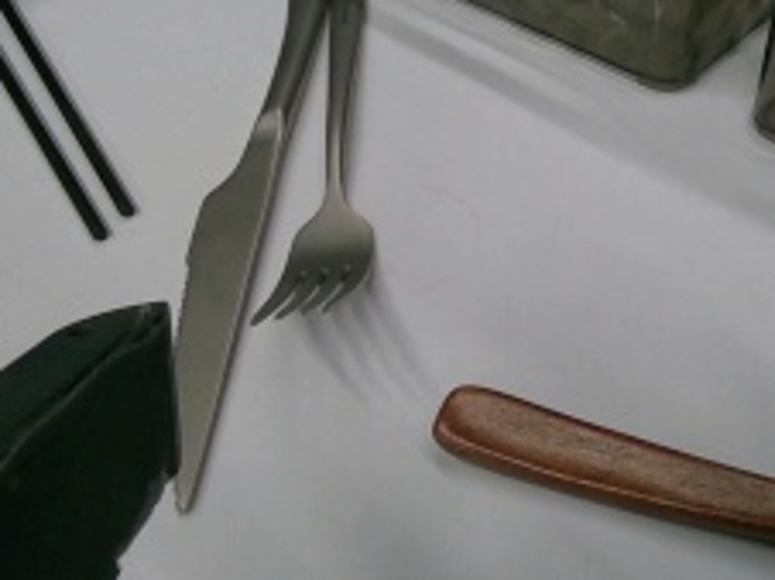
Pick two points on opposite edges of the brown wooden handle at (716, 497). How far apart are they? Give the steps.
Physical size ~ 1.2 cm
Edge pixels: (708, 527), (726, 468)
Size in the image = sqrt((726 - 708)**2 + (527 - 468)**2) = 62 px
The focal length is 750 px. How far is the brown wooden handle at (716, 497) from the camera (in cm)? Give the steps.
Distance from the camera = focal length * physical size / size in the image = 750 * 1.2 / 62 = 14.5 cm
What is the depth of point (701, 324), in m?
0.172
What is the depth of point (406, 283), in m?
0.192
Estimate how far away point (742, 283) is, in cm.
17.9
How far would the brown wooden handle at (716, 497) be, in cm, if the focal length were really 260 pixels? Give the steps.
Distance from the camera = focal length * physical size / size in the image = 260 * 1.2 / 62 = 5.0 cm
